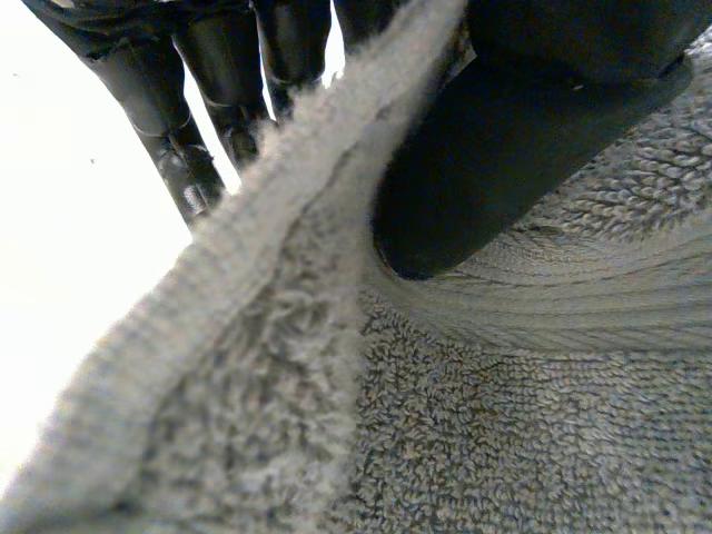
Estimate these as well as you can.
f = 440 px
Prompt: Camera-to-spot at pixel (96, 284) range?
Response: Approximately 19.7 in.

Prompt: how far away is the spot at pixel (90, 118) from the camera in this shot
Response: The camera is 18.4 in from the spot at pixel (90, 118).

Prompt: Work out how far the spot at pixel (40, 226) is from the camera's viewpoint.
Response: Around 18.1 in.

